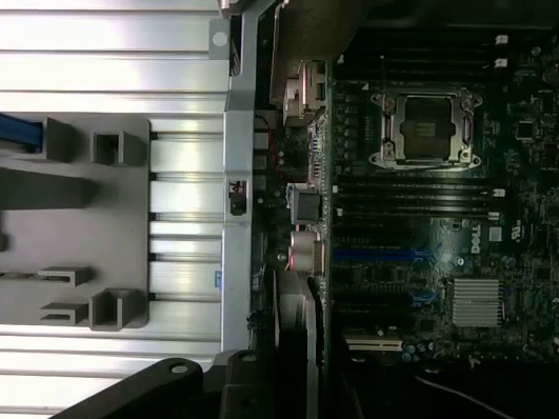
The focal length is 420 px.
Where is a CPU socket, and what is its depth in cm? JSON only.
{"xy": [426, 121], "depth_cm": 37.8}
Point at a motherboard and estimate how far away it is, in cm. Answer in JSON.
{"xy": [450, 198], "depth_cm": 38.0}
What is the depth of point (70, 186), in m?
0.372
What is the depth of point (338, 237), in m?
0.384
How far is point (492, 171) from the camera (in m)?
0.380
